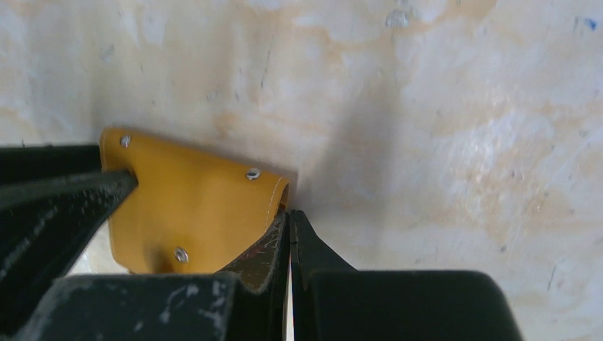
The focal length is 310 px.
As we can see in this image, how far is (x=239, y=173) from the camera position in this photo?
0.142 m

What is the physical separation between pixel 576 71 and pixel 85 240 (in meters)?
0.209

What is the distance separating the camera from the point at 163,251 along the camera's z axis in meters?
0.166

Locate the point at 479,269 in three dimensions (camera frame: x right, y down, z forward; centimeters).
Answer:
(7.7, 4.3, 13.3)

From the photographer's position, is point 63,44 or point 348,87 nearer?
point 348,87

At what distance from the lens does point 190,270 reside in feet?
0.530

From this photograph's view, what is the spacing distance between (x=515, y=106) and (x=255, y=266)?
0.347 feet

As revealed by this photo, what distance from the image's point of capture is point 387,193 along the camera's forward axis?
0.135 metres

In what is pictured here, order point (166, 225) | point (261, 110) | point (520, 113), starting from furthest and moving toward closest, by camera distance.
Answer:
point (166, 225) > point (261, 110) > point (520, 113)

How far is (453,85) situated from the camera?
0.377 ft

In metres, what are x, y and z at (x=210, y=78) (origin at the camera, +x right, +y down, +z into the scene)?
(-0.042, -0.043, 0.144)

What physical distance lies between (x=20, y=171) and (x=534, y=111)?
0.220 meters

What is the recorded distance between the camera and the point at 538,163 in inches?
4.50

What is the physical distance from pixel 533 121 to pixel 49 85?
0.238 metres

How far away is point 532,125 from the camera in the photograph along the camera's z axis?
11.1cm

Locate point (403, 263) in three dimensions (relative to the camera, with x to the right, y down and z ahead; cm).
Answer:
(4.7, 4.3, 14.3)

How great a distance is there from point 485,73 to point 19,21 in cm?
23.1

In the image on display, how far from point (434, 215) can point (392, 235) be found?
0.82 inches

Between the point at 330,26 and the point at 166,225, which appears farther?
the point at 166,225

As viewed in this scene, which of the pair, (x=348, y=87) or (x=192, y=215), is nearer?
(x=348, y=87)

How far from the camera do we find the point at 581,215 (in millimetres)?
115

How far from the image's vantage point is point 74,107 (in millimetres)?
175

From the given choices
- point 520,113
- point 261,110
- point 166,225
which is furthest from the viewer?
point 166,225
